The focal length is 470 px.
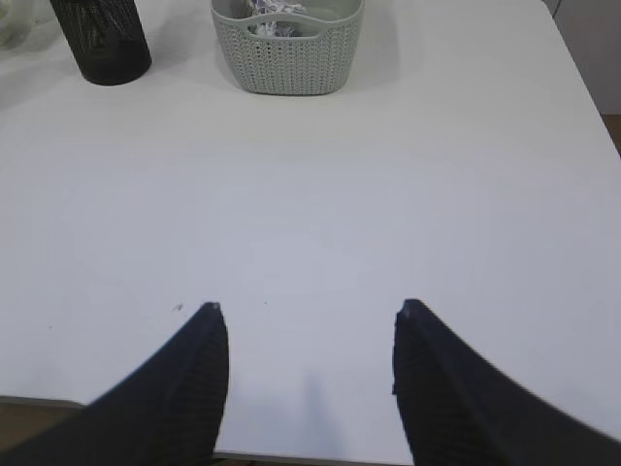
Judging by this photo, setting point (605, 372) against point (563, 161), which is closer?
point (605, 372)

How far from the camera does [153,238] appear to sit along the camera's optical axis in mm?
402

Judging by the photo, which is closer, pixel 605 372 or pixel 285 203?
pixel 605 372

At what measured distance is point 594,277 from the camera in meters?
0.378

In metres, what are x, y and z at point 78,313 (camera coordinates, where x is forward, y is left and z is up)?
(0.360, 0.176, -0.074)

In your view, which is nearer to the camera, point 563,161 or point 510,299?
point 510,299

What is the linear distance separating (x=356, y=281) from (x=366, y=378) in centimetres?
7.7

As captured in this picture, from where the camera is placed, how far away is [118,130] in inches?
19.12

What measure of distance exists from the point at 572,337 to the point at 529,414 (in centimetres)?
32.2

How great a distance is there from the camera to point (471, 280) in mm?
376

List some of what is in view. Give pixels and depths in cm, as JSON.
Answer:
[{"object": "basket", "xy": [288, 44], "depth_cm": 45.5}]

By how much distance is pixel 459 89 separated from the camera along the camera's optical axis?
1.715ft

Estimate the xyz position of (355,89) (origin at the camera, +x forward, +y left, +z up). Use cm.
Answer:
(52.4, -4.7, 13.8)

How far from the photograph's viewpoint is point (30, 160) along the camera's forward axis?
18.10 inches

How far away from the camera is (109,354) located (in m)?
0.340

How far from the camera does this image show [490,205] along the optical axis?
16.65 inches

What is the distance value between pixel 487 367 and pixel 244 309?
29.1cm

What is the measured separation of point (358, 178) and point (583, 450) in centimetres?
38.9
